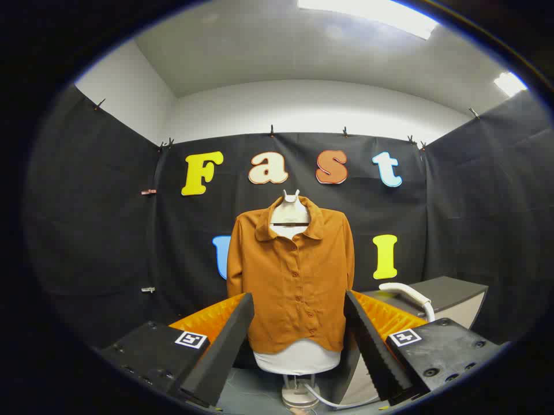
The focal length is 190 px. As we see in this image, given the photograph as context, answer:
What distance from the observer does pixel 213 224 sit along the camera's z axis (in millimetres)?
1022

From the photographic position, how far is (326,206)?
3.454ft

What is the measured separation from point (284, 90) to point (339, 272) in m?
1.914

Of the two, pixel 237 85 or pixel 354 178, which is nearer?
pixel 354 178

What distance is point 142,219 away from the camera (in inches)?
36.52

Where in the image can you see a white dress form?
[296,357]

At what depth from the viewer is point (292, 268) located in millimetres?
563

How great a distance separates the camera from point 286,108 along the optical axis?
1.483m

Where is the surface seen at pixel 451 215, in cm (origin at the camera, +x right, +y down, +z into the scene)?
(109.8, 4.5, 81.7)

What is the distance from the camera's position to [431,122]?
1373 mm

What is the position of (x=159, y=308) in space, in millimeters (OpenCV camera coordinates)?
(-774, 702, 853)

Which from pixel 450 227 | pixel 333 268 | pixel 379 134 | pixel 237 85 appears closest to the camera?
pixel 333 268

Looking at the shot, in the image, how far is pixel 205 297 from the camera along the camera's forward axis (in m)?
0.920

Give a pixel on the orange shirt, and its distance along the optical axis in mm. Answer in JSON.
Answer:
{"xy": [292, 276], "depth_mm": 555}

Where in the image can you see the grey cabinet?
(454, 291)

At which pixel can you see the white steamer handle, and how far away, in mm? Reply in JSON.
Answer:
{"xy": [408, 292], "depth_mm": 455}

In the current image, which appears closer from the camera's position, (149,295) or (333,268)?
(333,268)

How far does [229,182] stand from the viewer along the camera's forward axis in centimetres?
108.4

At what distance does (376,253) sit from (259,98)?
1808 mm

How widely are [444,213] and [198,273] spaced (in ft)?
5.213

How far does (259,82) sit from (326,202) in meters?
1.730
